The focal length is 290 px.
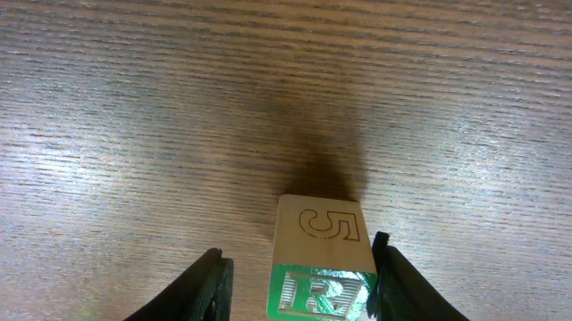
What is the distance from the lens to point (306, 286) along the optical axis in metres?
0.081

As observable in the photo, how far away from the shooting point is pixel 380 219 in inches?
4.37

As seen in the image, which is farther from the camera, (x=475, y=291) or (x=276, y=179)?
(x=475, y=291)

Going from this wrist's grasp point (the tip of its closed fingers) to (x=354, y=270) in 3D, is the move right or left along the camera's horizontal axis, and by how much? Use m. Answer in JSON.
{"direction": "right", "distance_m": 0.019}

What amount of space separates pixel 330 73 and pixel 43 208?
12.4 centimetres

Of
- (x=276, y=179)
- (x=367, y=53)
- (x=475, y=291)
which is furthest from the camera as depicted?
(x=475, y=291)

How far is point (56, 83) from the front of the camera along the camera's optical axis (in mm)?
88

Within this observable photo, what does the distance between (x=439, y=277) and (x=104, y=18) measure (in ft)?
0.514

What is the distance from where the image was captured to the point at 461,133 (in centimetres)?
9.0

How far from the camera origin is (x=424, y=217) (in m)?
0.109

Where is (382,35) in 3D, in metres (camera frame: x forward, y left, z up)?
(0.076, -0.026, 0.033)

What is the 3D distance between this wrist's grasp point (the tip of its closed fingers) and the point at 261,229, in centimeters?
2.5

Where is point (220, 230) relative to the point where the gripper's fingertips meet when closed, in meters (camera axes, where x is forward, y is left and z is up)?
(0.024, 0.026, 0.006)

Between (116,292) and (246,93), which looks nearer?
(246,93)

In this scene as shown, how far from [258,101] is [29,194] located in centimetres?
10.1

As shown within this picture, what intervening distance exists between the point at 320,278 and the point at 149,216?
74 millimetres

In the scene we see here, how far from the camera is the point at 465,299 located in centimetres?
13.5

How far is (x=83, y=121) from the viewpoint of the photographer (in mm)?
95

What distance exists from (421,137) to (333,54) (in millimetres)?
39

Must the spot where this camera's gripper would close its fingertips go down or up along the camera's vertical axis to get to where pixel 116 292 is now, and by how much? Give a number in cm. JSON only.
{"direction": "down", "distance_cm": 3.3}

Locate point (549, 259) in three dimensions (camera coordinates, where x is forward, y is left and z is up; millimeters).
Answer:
(117, -108, -41)

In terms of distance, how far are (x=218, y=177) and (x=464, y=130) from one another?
0.269 ft

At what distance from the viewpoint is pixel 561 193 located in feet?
0.328

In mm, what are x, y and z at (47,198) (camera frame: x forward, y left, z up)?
(114, 93, -15)

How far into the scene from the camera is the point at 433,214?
0.355ft

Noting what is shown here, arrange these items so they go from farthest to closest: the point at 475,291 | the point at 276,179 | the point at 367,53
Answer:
the point at 475,291, the point at 276,179, the point at 367,53

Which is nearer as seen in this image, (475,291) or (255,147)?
(255,147)
